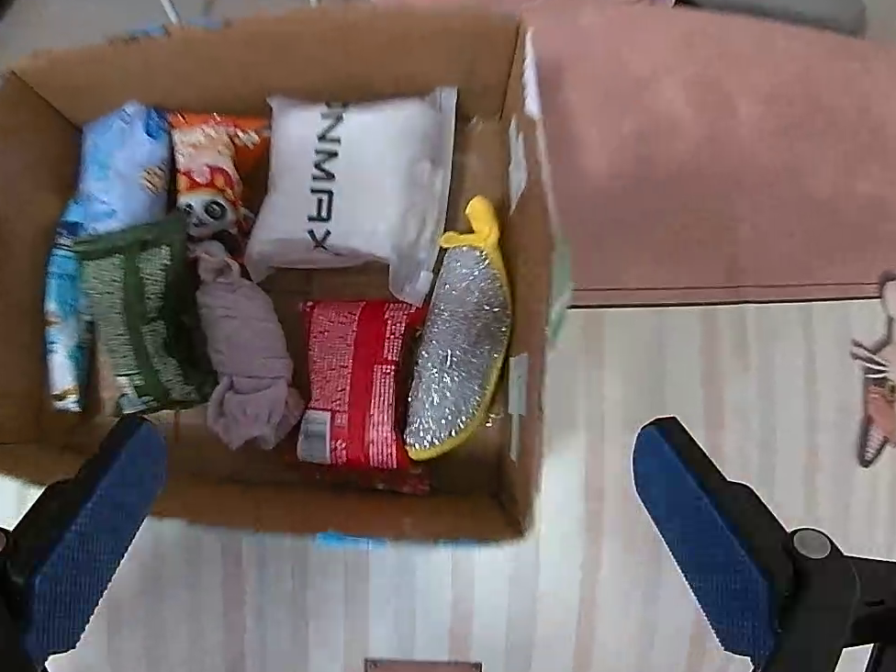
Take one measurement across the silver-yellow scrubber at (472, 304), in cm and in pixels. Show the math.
Actual span ≈ 13.0 cm
Edge pixels: (436, 457), (495, 209)
Span in pixels = √((495 − 436)² + (457 − 209)²) = 255 px
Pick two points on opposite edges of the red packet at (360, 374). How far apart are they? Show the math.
Actual span ≈ 9.0 cm
Edge pixels: (356, 467), (364, 300)
Span in pixels = √((364 − 356)² + (467 − 300)²) = 167 px
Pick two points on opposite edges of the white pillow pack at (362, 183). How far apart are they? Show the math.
Actual span ≈ 10.0 cm
Edge pixels: (270, 168), (447, 198)
Span in pixels = √((447 − 270)² + (198 − 168)²) = 180 px
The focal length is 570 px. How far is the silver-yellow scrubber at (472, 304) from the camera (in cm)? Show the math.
Depth = focal length × actual span / span in pixels = 570 × 13.0 / 255 = 29.1 cm
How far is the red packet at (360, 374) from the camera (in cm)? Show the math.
Depth = focal length × actual span / span in pixels = 570 × 9.0 / 167 = 30.7 cm
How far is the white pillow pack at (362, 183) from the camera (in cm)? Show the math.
Depth = focal length × actual span / span in pixels = 570 × 10.0 / 180 = 31.7 cm
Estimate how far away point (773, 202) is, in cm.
33.6
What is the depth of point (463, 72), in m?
0.315
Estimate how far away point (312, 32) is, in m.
0.287
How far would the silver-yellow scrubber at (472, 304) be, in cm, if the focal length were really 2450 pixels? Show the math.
Depth = focal length × actual span / span in pixels = 2450 × 13.0 / 255 = 124.9 cm
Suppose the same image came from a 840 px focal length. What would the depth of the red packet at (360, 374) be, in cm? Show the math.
Depth = focal length × actual span / span in pixels = 840 × 9.0 / 167 = 45.3 cm
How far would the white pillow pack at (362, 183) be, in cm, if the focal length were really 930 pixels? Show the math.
Depth = focal length × actual span / span in pixels = 930 × 10.0 / 180 = 51.7 cm
